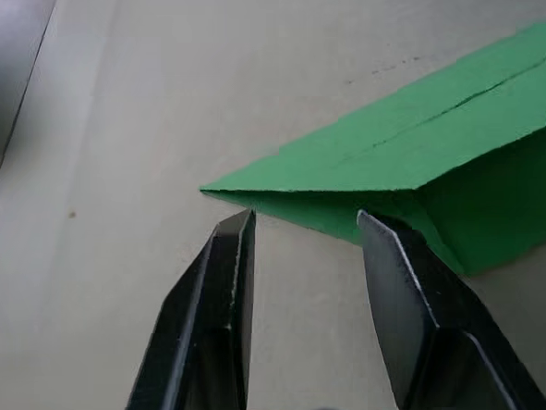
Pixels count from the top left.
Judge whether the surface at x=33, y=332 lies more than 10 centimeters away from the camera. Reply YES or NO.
YES
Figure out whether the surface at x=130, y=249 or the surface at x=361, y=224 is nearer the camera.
surface at x=361, y=224
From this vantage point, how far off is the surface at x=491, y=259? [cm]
10.8
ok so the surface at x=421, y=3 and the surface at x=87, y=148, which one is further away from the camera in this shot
surface at x=87, y=148
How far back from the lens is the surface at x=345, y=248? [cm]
12.7
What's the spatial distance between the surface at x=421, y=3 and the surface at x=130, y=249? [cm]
16.8
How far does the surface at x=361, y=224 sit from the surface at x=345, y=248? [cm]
2.9
